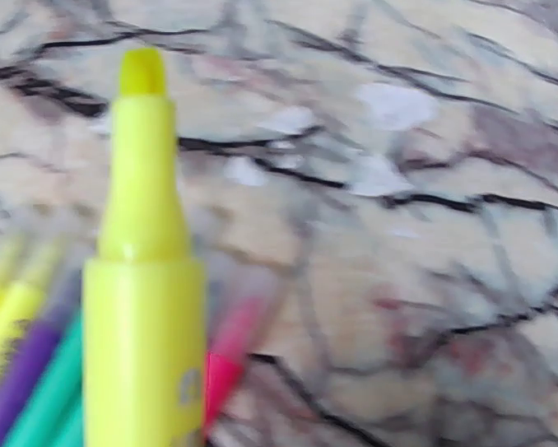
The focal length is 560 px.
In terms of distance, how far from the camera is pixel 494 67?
24.5cm

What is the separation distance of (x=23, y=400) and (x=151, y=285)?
157 millimetres

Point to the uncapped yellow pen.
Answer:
(142, 333)

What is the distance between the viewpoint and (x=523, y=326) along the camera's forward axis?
20.4cm

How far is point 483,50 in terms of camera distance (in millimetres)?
249

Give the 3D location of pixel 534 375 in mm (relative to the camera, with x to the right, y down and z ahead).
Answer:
(107, 61, 197)

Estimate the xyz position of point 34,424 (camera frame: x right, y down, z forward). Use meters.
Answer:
(-0.086, 0.076, 0.179)

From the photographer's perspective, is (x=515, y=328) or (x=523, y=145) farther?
(x=523, y=145)

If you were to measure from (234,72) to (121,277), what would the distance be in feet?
0.65

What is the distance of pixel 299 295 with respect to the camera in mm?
211

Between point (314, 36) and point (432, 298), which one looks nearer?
point (432, 298)

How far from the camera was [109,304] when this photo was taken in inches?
2.44

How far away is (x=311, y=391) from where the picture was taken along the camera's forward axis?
0.649 ft

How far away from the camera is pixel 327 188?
0.23 meters

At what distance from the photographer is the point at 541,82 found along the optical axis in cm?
24.3

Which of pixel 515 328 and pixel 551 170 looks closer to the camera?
pixel 515 328

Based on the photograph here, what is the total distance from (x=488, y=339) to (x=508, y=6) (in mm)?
171

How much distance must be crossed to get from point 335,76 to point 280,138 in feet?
0.14
